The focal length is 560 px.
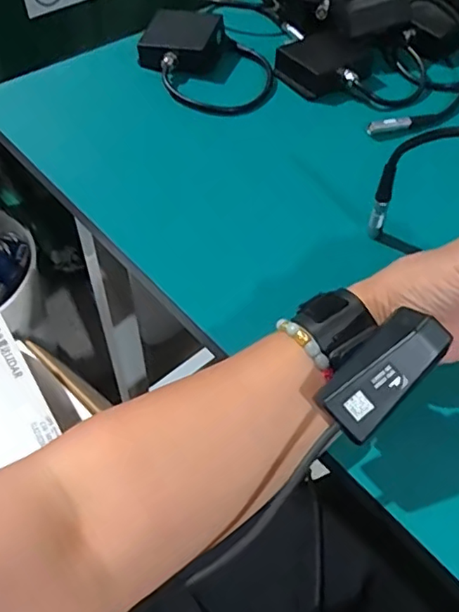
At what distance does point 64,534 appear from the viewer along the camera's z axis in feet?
0.781

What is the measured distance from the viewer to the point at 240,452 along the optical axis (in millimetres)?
279

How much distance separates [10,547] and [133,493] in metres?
0.055

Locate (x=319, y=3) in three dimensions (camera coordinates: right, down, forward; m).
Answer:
(0.092, -0.309, 0.564)

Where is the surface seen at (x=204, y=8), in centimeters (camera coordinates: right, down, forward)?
(-2.8, -33.4, 62.0)

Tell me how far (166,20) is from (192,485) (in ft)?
1.642

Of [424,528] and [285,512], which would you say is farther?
[285,512]

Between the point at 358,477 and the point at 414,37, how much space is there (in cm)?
48.4

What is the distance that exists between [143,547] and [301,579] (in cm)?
24.1

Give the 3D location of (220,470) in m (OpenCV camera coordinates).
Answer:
(-0.004, 0.079, 0.273)

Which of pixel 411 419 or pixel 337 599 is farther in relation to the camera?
pixel 337 599

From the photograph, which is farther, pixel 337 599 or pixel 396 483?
pixel 337 599

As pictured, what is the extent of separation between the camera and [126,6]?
995mm

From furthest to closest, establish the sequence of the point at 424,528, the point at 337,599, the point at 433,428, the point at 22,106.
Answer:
the point at 22,106 → the point at 337,599 → the point at 433,428 → the point at 424,528

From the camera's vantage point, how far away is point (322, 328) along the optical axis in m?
0.315

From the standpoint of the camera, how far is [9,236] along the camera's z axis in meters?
1.021

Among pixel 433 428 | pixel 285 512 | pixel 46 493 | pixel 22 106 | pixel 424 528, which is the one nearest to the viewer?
pixel 46 493

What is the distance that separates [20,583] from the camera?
0.222 metres

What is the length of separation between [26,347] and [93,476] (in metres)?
0.712

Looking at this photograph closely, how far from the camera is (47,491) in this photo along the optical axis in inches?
9.73

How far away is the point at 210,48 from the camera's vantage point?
544 mm

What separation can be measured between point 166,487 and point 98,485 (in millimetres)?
31

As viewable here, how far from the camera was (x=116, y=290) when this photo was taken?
75.1 centimetres
